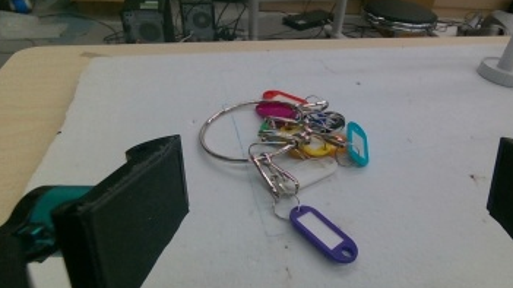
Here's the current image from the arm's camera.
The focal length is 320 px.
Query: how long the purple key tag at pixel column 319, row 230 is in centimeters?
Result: It's 4.8 cm long.
